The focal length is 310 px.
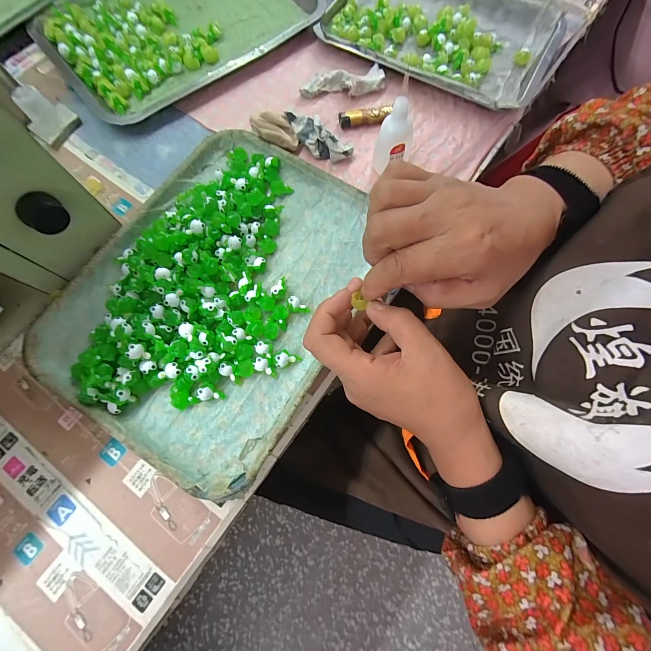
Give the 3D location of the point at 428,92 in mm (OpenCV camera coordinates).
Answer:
(139, -316, 417)

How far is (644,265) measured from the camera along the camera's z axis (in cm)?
17.2

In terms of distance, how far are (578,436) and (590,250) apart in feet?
0.419

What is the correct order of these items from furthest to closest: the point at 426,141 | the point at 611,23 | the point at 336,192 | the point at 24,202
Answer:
1. the point at 611,23
2. the point at 426,141
3. the point at 336,192
4. the point at 24,202

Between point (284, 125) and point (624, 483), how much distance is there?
44.8 centimetres

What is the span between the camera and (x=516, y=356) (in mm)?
259

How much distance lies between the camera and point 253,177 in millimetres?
356

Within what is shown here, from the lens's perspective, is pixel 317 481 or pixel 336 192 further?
pixel 317 481

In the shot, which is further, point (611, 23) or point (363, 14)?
point (611, 23)

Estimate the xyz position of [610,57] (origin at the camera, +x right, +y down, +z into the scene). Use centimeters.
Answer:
(69.2, -64.9, 74.6)

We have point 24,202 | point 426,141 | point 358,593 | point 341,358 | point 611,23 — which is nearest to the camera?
point 341,358

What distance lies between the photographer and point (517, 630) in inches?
7.95

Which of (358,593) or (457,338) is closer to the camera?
(457,338)

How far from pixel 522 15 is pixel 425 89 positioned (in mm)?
183

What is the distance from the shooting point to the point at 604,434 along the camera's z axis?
0.154 metres

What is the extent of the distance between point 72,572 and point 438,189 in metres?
0.420

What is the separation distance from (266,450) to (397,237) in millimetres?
207

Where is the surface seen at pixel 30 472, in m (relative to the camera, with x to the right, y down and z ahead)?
(-0.273, 0.136, 0.284)

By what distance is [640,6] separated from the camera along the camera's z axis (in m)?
0.662

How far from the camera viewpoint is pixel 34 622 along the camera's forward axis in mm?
255

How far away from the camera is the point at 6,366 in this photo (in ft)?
1.015

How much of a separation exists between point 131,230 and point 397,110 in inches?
12.09

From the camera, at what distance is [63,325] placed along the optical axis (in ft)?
1.013
